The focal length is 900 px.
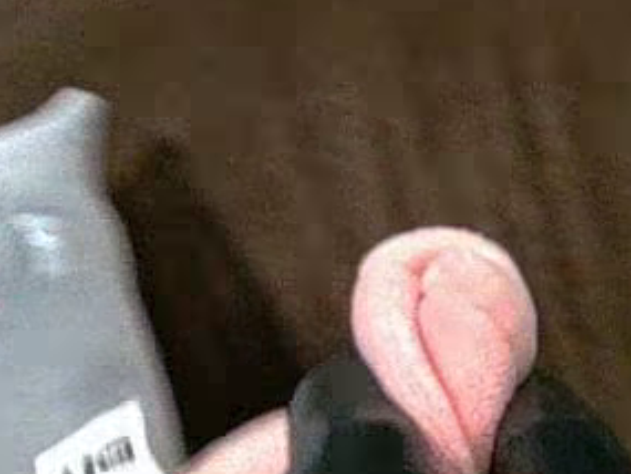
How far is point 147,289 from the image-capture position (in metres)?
0.49

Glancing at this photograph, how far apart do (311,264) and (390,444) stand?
0.41 m

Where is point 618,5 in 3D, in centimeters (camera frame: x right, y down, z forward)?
(13.4, -10.1, 39.7)

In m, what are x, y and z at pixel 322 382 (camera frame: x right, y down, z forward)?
(0.001, 0.013, 0.081)

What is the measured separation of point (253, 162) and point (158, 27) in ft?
0.28

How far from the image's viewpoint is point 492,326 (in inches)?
3.29

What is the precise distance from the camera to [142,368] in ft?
1.44

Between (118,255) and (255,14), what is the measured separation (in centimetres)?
13.9

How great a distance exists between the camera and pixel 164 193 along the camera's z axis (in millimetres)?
483

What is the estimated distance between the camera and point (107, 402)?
0.41m

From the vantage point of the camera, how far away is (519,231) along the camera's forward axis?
1.436 ft

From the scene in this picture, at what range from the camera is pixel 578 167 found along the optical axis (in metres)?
0.42

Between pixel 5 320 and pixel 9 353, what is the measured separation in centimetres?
1.4

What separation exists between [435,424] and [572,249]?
14.67 inches

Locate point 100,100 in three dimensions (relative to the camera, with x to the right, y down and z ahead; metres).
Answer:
(-0.111, -0.069, 0.482)

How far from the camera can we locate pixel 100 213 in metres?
0.45

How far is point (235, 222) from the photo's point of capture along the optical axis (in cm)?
47.8
